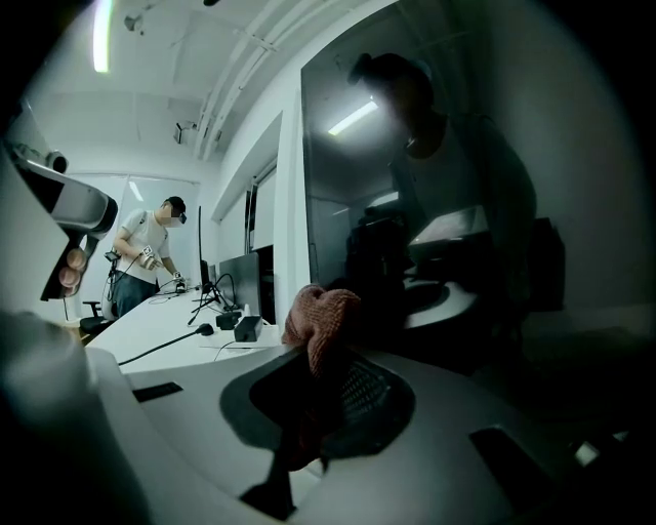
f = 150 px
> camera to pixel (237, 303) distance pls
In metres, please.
0.69m
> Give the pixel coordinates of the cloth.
(319, 320)
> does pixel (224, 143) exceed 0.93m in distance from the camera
Yes
